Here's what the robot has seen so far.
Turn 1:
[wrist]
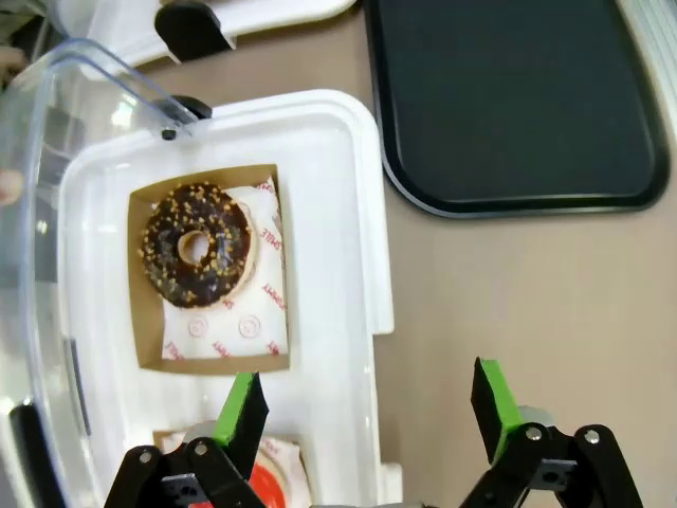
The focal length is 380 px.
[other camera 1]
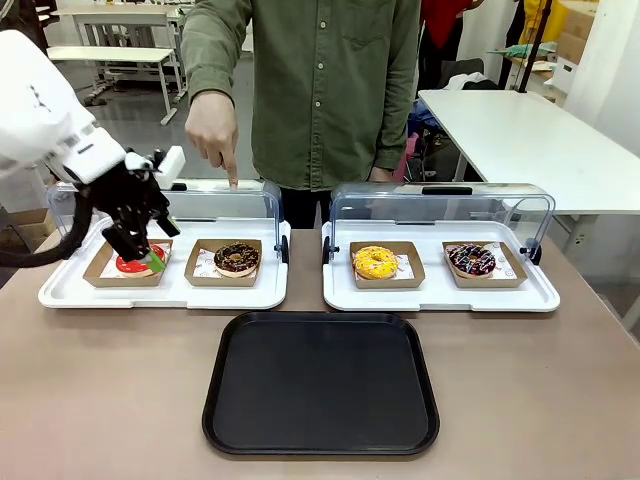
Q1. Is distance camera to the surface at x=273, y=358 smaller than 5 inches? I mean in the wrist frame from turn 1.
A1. no

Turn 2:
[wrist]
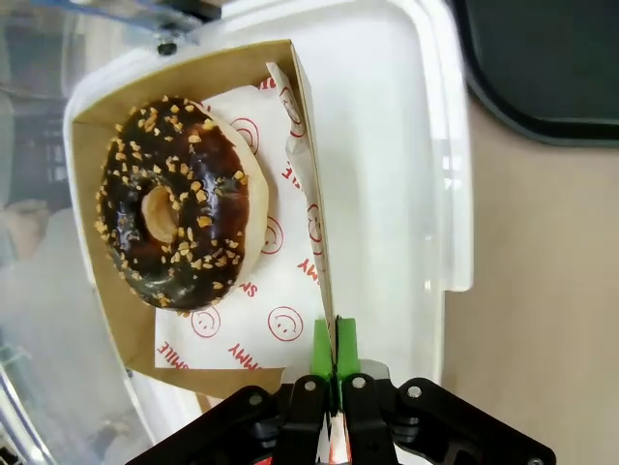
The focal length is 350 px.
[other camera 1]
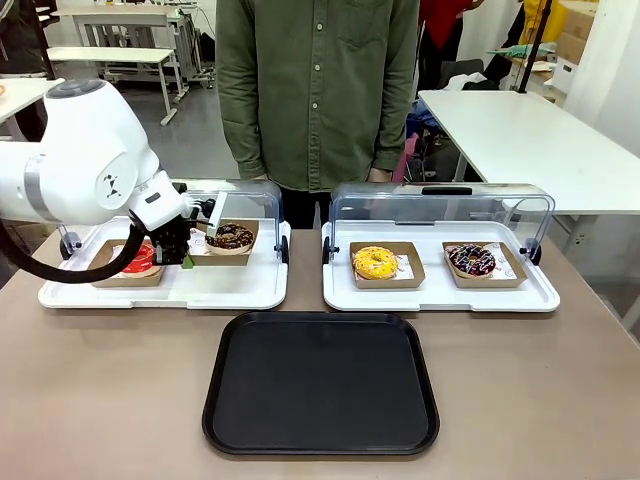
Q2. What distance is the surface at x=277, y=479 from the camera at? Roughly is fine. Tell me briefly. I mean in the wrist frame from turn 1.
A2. About 10 inches from the camera.

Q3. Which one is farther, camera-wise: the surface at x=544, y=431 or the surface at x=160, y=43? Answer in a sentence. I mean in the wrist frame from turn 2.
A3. I'd go with the surface at x=544, y=431.

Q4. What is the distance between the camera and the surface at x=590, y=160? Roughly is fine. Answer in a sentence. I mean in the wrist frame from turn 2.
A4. I'd estimate 6 inches.

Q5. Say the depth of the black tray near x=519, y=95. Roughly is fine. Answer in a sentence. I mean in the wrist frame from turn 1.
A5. The black tray near x=519, y=95 sits about 11 inches away.

